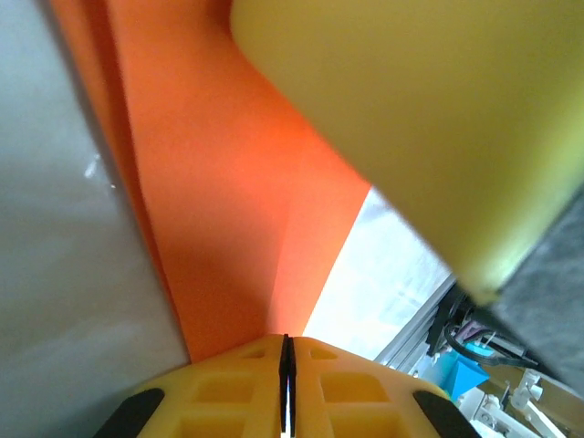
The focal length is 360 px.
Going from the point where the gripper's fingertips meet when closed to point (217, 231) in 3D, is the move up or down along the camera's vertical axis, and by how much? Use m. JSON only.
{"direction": "up", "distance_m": 0.033}

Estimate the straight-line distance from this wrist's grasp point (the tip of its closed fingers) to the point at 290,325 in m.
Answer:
0.008

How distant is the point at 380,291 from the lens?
0.16 metres

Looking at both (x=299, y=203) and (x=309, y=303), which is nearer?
(x=299, y=203)

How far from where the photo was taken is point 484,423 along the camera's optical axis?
1.12m

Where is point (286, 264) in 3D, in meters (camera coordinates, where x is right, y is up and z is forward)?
(0.000, -0.010, 0.085)

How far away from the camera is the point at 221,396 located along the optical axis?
7.1 centimetres

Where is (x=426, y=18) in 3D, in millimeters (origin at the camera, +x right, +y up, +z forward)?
(11, 16, 29)

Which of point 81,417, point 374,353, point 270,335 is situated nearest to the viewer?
point 81,417

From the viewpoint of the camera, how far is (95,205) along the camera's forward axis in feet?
0.15

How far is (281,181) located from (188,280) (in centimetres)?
2.6

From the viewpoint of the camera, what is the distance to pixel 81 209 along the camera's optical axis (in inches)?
1.82

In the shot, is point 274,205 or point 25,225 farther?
point 274,205

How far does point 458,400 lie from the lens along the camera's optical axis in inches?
44.42

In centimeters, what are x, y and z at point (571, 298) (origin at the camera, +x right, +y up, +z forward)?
(2.6, -0.7, 3.3)

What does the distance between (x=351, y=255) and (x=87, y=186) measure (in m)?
0.09

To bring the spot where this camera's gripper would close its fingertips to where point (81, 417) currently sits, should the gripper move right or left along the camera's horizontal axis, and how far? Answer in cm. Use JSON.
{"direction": "left", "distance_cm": 3.5}

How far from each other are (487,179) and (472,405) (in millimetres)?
1372

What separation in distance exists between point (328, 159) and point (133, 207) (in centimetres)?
4.3

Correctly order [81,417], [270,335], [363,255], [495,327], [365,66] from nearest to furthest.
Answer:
1. [365,66]
2. [81,417]
3. [270,335]
4. [363,255]
5. [495,327]

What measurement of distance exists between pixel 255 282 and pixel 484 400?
53.61 inches

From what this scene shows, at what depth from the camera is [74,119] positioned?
0.136 feet

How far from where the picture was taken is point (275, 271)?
0.08 m

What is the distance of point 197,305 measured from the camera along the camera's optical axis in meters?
0.07

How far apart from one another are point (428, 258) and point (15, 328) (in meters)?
0.20

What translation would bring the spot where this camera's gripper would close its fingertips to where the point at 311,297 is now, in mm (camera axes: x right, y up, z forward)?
(6, 13, 8)
